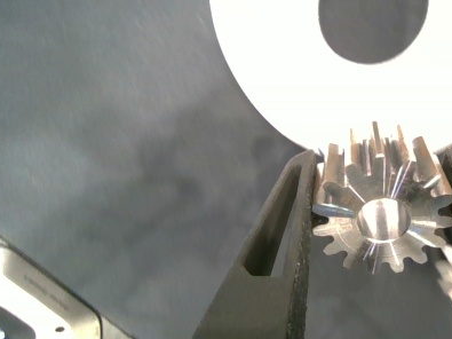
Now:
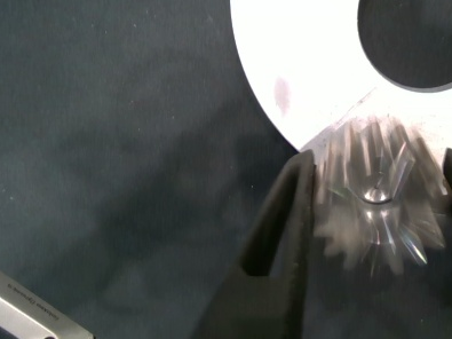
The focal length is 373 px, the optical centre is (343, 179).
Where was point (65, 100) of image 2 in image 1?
[81, 91]
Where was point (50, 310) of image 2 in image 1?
[62, 300]
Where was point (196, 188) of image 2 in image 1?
[191, 165]
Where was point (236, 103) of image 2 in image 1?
[223, 89]
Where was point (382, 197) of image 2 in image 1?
moved
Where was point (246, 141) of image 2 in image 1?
[233, 121]
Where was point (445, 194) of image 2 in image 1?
on the gripper
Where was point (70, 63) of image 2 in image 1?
[86, 60]
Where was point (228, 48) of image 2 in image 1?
[215, 42]
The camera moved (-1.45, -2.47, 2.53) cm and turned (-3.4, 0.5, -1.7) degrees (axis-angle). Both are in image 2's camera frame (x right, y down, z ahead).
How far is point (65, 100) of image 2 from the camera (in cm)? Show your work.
Match in image 1: (81, 91)
Lens distortion: small
Corrected for the turn = (81, 91) rotated by (3.4, -0.5, 1.7) degrees = (75, 59)
Parallax in y = 59 - 100 = -41 px
Pixels from centre = 59 - 179 = -120 px
Depth = (focal length * move down - pixels from centre * move ahead) / parallax = (373 * (-2.47) - (-120) * 2.53) / (-41) = (-921.31 - (-303.6)) / (-41) = -617.71 / (-41) = 15.1 cm
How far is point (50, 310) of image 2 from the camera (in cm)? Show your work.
Match in image 1: (62, 300)
Lens distortion: small
Corrected for the turn = (62, 300) rotated by (3.4, -0.5, 1.7) degrees = (58, 268)
Parallax in y = 268 - 310 = -42 px
Pixels from centre = 268 - 179 = 89 px
Depth = (focal length * move down - pixels from centre * move ahead) / parallax = (373 * (-2.47) - 89 * 2.53) / (-42) = (-921.31 - 225.17) / (-42) = -1146.48 / (-42) = 27.3 cm
